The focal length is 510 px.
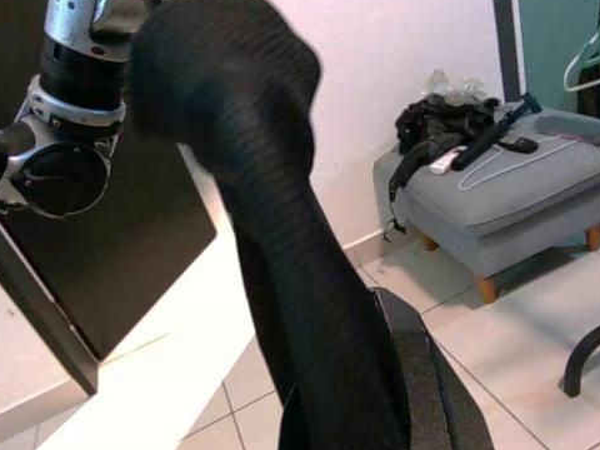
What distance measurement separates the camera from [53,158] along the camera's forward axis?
1.198ft

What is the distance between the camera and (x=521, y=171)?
3.675 ft

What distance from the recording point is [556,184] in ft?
3.527

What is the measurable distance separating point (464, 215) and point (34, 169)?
2.965 ft

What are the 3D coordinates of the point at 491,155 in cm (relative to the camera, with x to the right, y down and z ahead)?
(47.1, -17.0, 121.7)

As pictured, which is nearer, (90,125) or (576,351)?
(90,125)

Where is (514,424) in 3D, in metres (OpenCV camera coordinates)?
(0.425, 0.395, 0.969)

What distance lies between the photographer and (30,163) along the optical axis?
1.183 ft

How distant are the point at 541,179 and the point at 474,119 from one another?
0.268 m

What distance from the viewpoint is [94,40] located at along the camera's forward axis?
32.6 centimetres

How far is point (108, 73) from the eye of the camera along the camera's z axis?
34.4 centimetres

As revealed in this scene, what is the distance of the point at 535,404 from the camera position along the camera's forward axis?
986 millimetres

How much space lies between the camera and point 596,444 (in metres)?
0.883

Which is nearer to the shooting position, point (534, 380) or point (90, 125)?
point (90, 125)

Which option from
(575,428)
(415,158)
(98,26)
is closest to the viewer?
(98,26)

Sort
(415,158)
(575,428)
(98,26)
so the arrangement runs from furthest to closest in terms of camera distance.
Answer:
(415,158)
(575,428)
(98,26)

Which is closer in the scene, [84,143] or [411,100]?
[84,143]

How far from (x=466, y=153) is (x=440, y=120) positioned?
0.116 meters

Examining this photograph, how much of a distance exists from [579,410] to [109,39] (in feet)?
3.357

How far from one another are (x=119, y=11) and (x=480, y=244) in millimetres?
964

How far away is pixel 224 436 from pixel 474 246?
0.733 m

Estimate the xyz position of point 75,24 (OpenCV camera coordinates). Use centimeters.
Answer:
(-13.7, -12.3, 31.8)

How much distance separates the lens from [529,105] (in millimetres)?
1339
